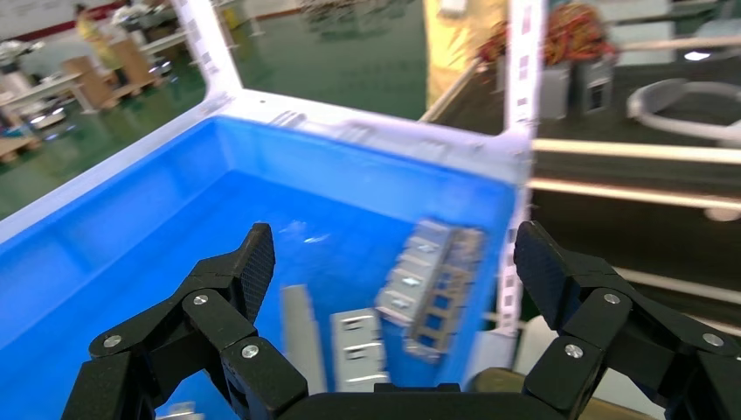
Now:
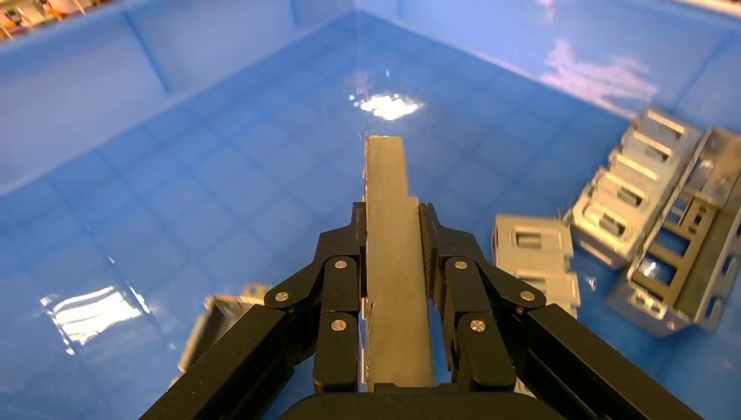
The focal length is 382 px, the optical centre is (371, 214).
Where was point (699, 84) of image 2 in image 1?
[441, 202]
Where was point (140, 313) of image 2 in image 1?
out of view
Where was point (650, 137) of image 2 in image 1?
[423, 238]
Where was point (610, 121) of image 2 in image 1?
[406, 228]
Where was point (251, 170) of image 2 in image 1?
hidden
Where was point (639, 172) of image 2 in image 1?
[416, 263]
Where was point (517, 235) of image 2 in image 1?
[345, 324]
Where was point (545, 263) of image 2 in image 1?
[363, 338]
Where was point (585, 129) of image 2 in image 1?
[392, 236]
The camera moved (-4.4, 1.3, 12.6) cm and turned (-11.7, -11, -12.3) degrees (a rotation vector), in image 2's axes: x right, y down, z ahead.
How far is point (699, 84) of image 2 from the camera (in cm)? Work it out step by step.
In image 1: (441, 202)
Lens distortion: small
With the camera's turn undone = (441, 202) rotated by (11.7, 11, 12.3) degrees = (533, 145)
Disparity in x = 533 - 699 = -166 px
Pixels from centre = 533 - 371 = 162 px
Depth = (focal length * move right - pixels from centre * move ahead) / disparity = (382 * (-4.4) - 162 * 12.6) / (-166) = (-1680.8 - 2041.2) / (-166) = -3722 / (-166) = 22.4 cm
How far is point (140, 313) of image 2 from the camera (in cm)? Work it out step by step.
In image 1: out of view, so can't triangulate
Depth ≈ 19.0 cm
